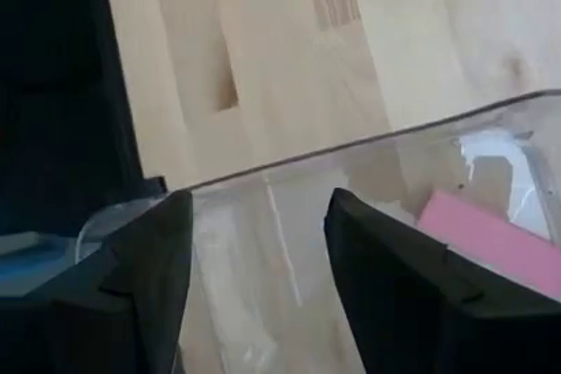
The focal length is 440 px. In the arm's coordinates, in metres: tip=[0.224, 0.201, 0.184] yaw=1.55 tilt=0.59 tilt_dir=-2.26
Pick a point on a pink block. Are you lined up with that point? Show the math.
Pink block: pixel (456, 222)
Going straight down, the gripper lands at: (381, 158)
Error right in the picture ≈ 0.043 m
Error up in the picture ≈ -0.036 m
Picture right, in the arm's axes = (cos(yaw), sin(yaw)) = (cos(1.55), sin(1.55)) = (0.021, 1.000)
Picture up, in the arm's axes = (-sin(yaw), cos(yaw)) = (-1.000, 0.021)
Move = error right · picture right + error up · picture up = 0.043 · (0.021, 1.000) + (-0.036) · (-1.000, 0.021) = (0.037, 0.042) m
Target = tip + move = (0.224, 0.201) + (0.037, 0.042) = (0.261, 0.243) m
Length of the move = √(0.037² + 0.042²) = 0.056 m
Lined up (within 0.02 m)? 0.056 ≥ 0.02, so no
